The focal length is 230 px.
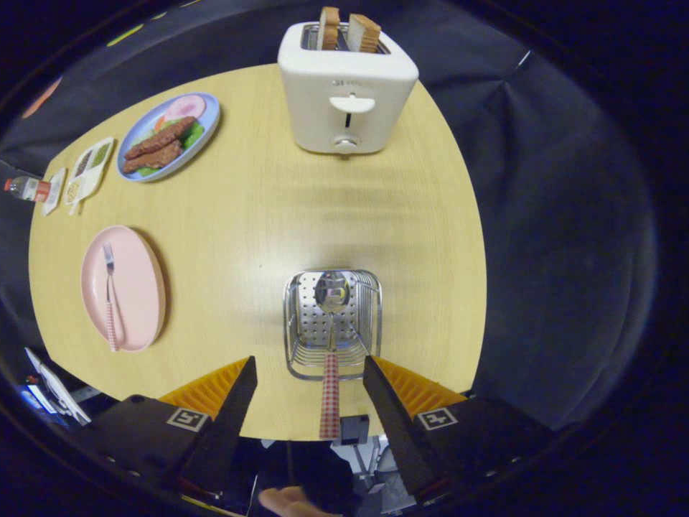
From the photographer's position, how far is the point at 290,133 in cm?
27.9

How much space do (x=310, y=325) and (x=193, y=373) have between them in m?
0.19

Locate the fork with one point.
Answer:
(109,305)

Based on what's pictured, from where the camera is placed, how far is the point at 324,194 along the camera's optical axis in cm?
27.9

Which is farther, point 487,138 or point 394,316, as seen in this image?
point 487,138

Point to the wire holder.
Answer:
[332, 323]

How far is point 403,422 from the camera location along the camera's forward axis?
6.6 cm

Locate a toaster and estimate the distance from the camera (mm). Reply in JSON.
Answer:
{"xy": [347, 97], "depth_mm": 156}

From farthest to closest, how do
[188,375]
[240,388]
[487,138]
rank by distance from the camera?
[487,138]
[188,375]
[240,388]

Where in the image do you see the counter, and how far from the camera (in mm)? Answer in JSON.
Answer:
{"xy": [282, 215], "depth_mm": 270}

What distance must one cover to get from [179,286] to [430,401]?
0.30m

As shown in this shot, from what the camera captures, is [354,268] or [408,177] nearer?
[354,268]

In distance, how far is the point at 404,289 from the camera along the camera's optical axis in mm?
277

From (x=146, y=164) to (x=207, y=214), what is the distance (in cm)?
15.3

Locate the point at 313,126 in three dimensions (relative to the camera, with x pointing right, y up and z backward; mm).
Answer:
(-28, 163, -207)

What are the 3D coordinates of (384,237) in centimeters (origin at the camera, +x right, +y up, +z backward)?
(4.9, 3.0, -28.2)

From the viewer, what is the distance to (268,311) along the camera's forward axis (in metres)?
0.26

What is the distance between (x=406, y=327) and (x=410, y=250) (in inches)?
4.37

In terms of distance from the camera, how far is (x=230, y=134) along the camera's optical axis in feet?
0.88

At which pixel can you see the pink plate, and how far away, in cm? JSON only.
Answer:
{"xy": [136, 287], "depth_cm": 22.9}

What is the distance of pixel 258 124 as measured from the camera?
0.27 metres

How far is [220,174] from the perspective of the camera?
10.46 inches
